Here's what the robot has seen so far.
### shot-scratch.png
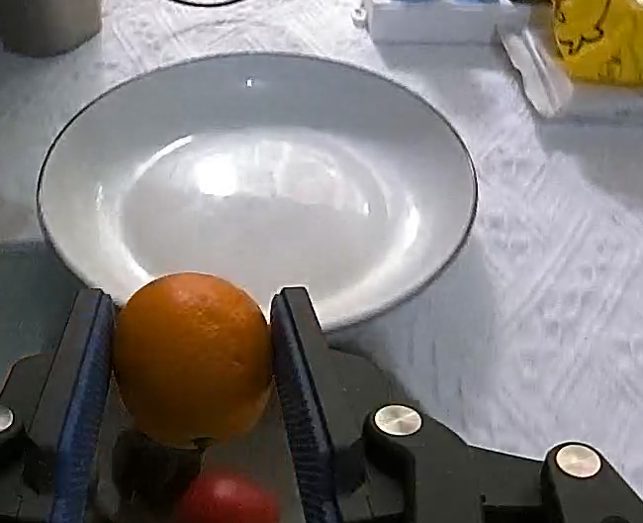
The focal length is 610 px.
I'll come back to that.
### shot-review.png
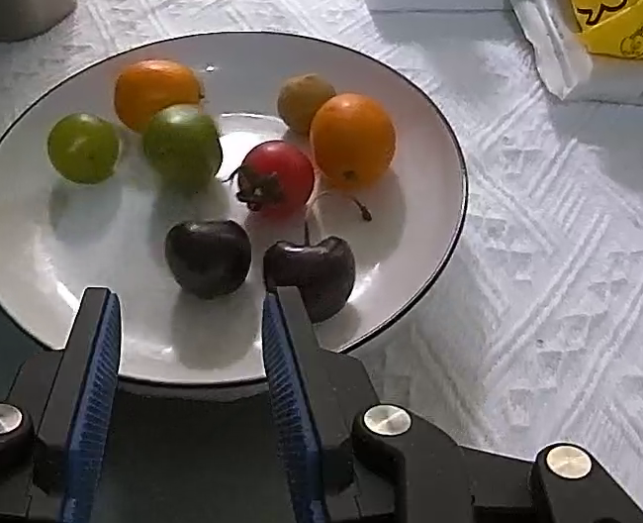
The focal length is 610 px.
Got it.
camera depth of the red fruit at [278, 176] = 204 mm.
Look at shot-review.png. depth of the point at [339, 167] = 219 mm.
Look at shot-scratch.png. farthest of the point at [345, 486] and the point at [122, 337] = The point at [122, 337].
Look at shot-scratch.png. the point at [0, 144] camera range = 284 mm.
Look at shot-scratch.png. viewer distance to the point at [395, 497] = 78 mm.
